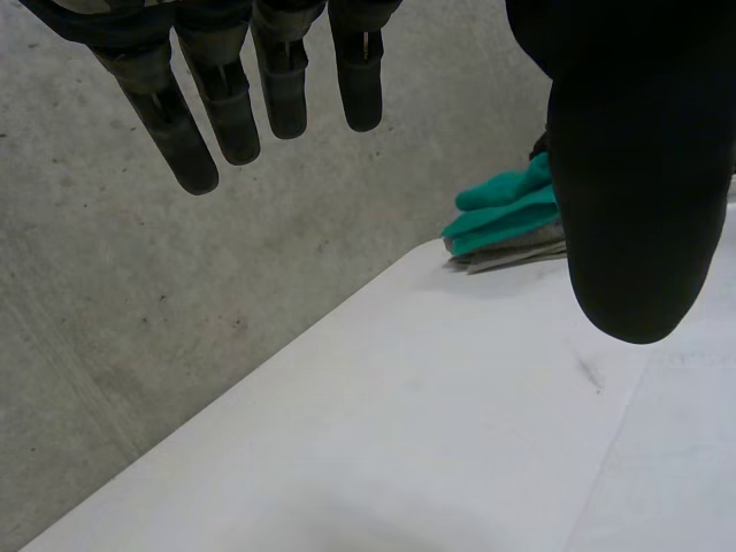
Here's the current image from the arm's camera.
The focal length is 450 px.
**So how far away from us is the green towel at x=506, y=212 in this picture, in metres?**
The camera is 0.569 metres from the green towel at x=506, y=212.

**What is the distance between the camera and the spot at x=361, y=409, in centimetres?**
Depth: 44.2 centimetres.

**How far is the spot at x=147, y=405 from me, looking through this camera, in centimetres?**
Maybe 60.8 centimetres.

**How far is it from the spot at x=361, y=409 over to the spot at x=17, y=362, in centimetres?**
Estimated: 41.2 centimetres.

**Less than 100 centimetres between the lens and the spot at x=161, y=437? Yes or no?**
yes

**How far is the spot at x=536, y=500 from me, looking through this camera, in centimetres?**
Somewhere near 26.4 centimetres.

